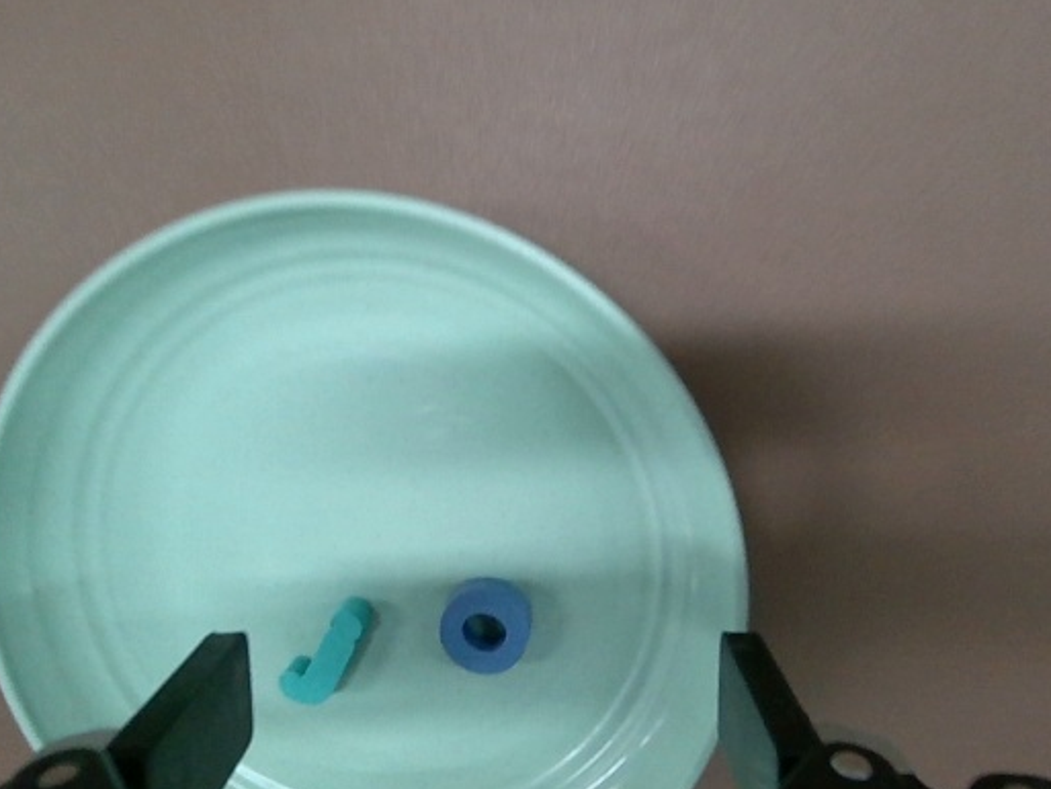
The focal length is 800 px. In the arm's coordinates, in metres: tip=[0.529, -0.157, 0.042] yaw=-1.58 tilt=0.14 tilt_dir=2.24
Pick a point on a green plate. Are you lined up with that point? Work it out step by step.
Green plate: pixel (185, 361)
Going straight down, the gripper lands at: (517, 553)
Error right in the image ≈ -0.086 m
Error up in the image ≈ 0.052 m
Image right, in the arm's axes = (cos(yaw), sin(yaw)) = (cos(-1.58), sin(-1.58)) = (-0.009, -1.000)
Image up, in the arm's axes = (-sin(yaw), cos(yaw)) = (1.000, -0.009)
Move = error right * image right + error up * image up = -0.086 * (-0.009, -1.000) + 0.052 * (1.000, -0.009) = (0.053, 0.086) m
New position = tip + move = (0.529, -0.157) + (0.053, 0.086) = (0.582, -0.071) m
Length of the move = sqrt(0.053^2 + 0.086^2) = 0.101 m
Lined up (within 0.02 m)? 0.101 >= 0.02, so no
